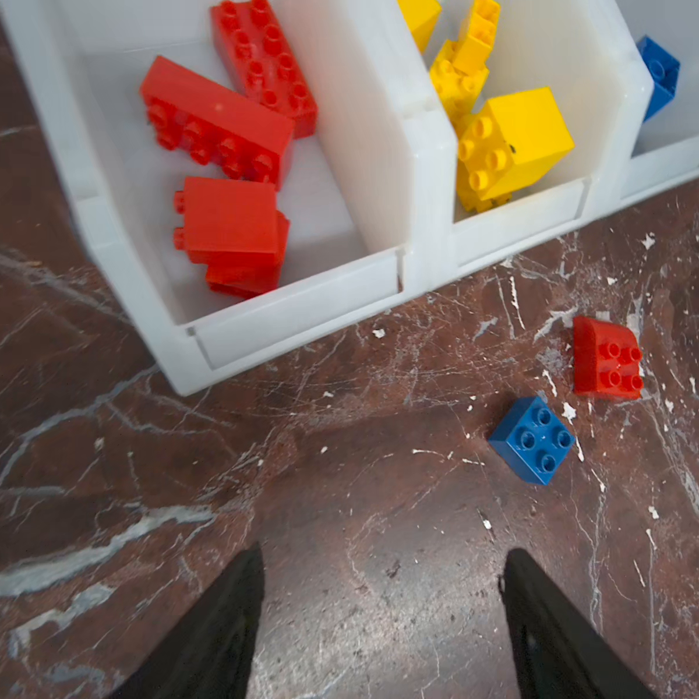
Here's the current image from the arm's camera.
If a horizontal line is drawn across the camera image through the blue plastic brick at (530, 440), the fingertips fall below it.
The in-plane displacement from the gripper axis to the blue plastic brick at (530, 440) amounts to 8 cm right and 5 cm down.
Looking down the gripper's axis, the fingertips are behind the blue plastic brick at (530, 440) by 10 cm.
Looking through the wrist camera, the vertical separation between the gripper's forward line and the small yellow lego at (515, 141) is 9 cm up.
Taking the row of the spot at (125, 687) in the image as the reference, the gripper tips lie above it.
